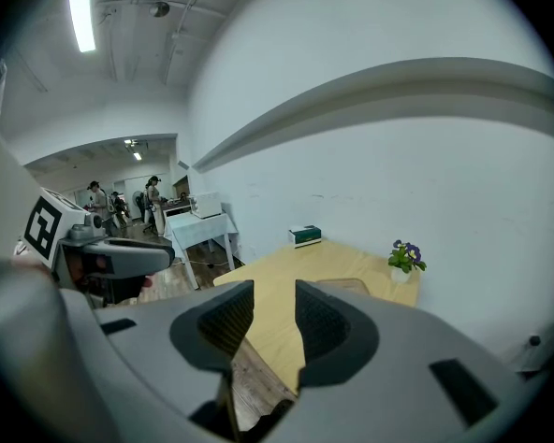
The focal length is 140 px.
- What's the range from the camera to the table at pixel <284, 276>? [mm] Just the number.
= 525
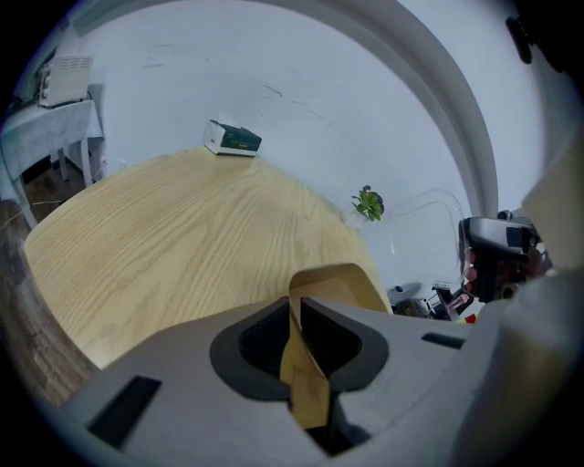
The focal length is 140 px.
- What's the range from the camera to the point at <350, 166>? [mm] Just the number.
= 506
